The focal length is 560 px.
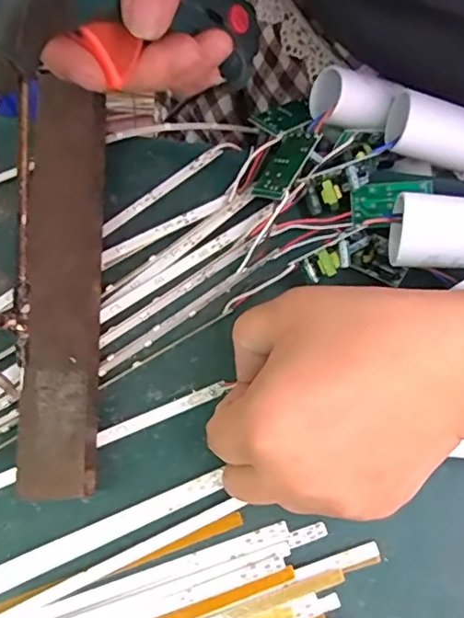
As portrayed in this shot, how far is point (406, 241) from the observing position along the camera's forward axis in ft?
0.748

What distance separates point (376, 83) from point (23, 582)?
0.280 metres

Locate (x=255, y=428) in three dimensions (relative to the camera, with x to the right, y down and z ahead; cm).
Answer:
(0.8, 4.1, 18.8)

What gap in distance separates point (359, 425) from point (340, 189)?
13.1 cm

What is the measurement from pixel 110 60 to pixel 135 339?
0.390 ft

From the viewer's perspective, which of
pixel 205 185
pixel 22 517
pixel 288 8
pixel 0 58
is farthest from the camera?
pixel 288 8

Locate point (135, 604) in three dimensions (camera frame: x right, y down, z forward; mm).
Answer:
(-41, 128, 234)

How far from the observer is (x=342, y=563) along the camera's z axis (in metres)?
0.228

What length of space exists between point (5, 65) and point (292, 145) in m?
0.126

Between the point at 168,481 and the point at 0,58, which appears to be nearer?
the point at 0,58

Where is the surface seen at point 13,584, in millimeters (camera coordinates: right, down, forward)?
(-96, 122, 245)

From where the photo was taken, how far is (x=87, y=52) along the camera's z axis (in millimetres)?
234

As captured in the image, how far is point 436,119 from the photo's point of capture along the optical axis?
25.7cm

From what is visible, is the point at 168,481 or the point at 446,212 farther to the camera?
the point at 168,481

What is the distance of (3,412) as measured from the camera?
10.50 inches

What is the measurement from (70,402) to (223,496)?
0.258 ft

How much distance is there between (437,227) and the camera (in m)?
0.227

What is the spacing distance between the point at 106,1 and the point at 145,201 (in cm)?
9.0

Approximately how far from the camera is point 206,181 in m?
0.297

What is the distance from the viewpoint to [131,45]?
0.242 meters

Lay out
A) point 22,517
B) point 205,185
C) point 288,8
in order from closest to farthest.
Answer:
1. point 22,517
2. point 205,185
3. point 288,8

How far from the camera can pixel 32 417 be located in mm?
246

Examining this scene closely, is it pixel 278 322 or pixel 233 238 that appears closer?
pixel 278 322
